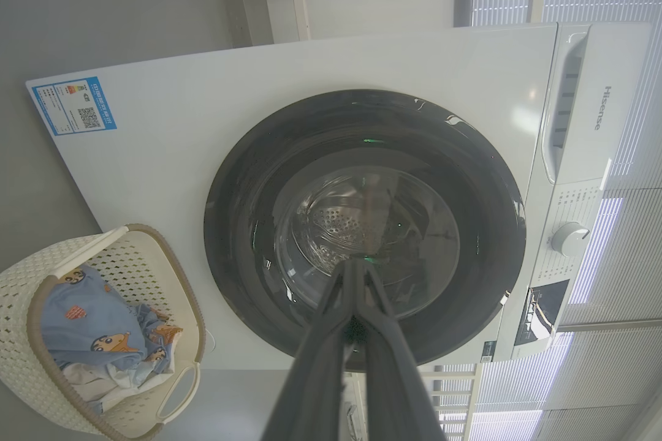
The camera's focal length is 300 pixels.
Question: What's the camera depth reading for the door at (245,177)?
A. 20 centimetres B. 40 centimetres
Answer: B.

Question: Determine the distance from the door at (245,177) to the knob at (569,239).
A. 47 centimetres B. 71 centimetres
Answer: A.

Question: 8 centimetres: is the knob at (569,239) wider than that?
A. No B. Yes
Answer: A.

